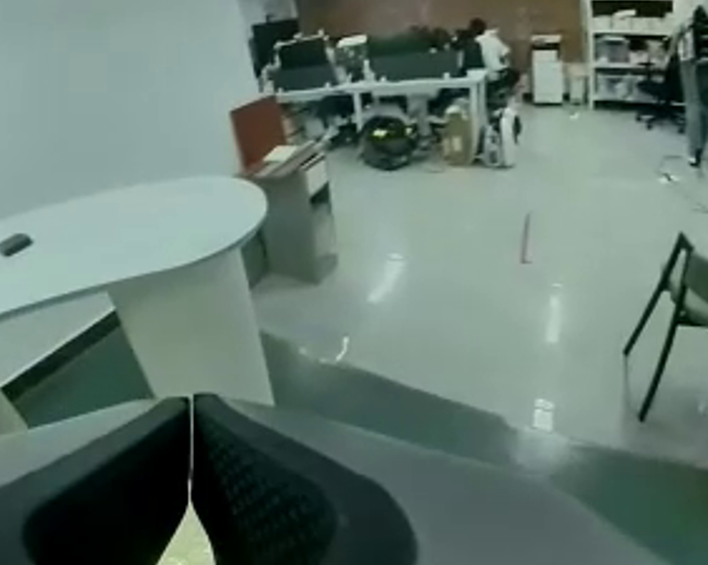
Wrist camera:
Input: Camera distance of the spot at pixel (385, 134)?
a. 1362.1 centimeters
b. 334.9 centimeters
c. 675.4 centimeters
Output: b.
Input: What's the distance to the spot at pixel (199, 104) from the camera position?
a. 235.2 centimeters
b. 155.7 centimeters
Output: b.
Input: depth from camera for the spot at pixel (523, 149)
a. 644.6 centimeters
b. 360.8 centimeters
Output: b.
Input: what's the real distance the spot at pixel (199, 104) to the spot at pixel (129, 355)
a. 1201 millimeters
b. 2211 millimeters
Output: a.
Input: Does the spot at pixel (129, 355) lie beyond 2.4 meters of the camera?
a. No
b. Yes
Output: a.
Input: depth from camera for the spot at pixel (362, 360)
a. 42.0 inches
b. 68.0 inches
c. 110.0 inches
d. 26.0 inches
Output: b.
